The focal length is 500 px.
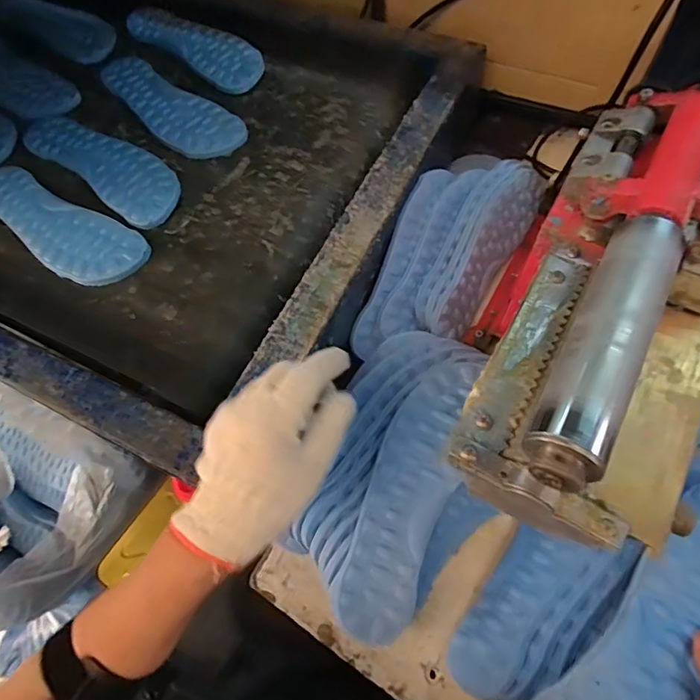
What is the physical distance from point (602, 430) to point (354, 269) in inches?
11.14

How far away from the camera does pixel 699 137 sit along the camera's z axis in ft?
1.073

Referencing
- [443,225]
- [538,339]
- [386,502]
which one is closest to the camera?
[538,339]

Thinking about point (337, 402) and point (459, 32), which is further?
point (459, 32)

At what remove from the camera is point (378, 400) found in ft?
1.538

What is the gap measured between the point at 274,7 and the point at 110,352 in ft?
1.642

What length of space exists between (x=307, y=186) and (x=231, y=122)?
133mm

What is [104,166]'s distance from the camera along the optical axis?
1.821ft

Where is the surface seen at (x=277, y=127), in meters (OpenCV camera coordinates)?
(-0.084, -0.258, 0.579)

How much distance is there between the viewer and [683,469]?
28.2 cm

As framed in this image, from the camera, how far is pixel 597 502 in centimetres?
27.4

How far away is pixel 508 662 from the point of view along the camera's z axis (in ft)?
1.239

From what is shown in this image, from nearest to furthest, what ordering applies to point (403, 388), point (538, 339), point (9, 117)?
1. point (538, 339)
2. point (403, 388)
3. point (9, 117)

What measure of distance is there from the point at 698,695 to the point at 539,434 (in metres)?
0.229

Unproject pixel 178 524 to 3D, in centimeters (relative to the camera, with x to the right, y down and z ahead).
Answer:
(-10.8, 11.0, 31.5)

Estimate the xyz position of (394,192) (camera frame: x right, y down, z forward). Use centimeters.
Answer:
(4.5, -16.0, 50.9)

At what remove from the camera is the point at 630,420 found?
0.295 m

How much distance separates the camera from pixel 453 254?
21.10 inches

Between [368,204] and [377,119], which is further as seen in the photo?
[377,119]

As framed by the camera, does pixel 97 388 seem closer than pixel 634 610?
No

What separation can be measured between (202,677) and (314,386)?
27.8cm

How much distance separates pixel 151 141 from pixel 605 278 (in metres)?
0.516

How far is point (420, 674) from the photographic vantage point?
0.420m
